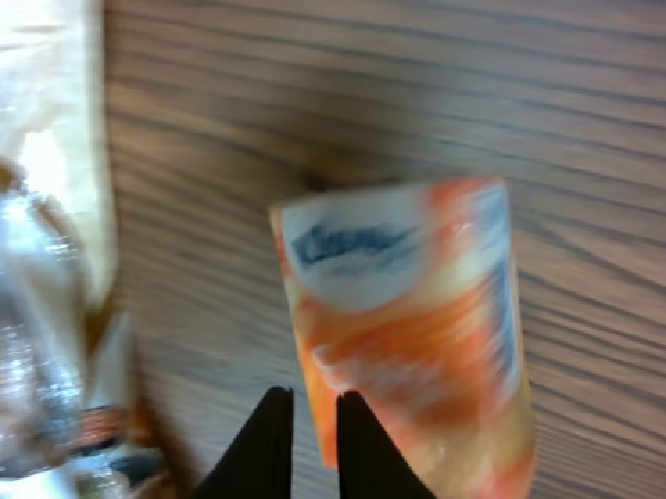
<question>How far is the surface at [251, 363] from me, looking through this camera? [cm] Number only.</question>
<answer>14.3</answer>
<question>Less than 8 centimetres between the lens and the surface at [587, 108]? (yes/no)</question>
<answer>No.</answer>
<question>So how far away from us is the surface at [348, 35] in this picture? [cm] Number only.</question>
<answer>12.3</answer>
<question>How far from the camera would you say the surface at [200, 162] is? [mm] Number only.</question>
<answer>133</answer>
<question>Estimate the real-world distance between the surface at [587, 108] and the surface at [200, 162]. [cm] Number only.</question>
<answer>10.9</answer>
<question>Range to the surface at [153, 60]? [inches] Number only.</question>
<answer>5.1</answer>
